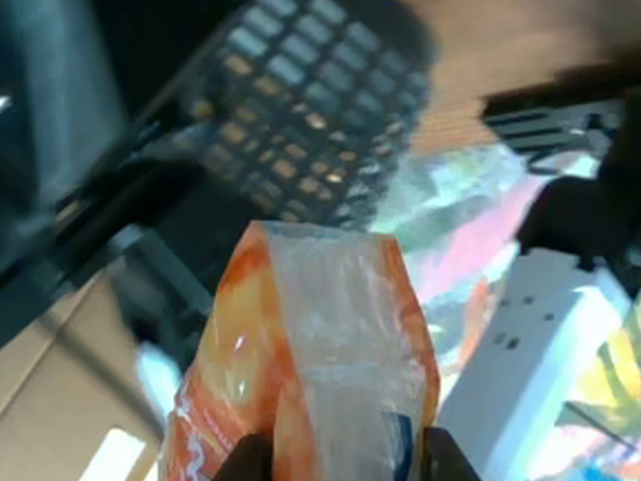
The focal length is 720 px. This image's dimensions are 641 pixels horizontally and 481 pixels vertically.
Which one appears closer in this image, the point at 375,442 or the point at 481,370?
the point at 375,442

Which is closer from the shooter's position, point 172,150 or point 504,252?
point 172,150

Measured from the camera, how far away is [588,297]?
425 millimetres

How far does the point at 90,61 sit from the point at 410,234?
0.984m

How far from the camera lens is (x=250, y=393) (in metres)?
0.099

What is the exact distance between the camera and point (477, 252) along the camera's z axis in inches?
45.14

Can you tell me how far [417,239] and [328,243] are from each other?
1013 mm

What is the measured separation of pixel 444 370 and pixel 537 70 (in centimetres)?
65.7

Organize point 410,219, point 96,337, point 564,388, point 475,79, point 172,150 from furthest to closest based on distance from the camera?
point 410,219 > point 96,337 > point 475,79 > point 564,388 > point 172,150

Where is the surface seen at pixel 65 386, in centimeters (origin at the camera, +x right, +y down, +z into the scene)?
(-30.7, 17.6, 87.9)

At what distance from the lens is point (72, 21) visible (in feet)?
0.404

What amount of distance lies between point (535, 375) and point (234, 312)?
1.130 feet

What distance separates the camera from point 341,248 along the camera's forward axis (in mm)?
104

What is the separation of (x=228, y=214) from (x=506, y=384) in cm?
23.0

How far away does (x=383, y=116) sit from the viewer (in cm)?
59.8

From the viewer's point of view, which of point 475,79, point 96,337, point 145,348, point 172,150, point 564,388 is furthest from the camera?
point 96,337

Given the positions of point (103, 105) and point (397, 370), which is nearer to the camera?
point (397, 370)

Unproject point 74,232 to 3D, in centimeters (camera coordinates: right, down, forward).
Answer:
(-8.5, -0.3, 25.3)

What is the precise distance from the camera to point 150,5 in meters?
0.167

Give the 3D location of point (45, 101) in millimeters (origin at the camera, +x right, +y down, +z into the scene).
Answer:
(-51, -26, 133)

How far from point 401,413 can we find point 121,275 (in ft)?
0.700

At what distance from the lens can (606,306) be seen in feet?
1.421

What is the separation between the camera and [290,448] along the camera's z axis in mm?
86
